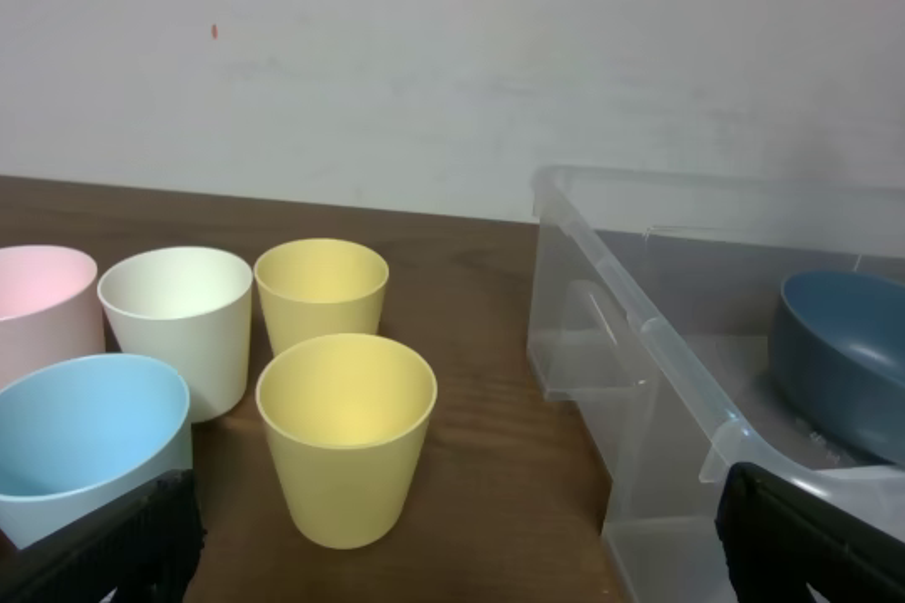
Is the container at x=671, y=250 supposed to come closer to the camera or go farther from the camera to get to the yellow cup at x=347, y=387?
Closer
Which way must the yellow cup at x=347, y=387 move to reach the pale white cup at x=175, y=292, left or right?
Left
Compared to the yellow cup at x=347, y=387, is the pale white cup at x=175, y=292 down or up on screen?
Up
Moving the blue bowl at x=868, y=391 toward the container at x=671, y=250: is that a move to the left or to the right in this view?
Left
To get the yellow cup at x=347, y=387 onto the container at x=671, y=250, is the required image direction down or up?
Up
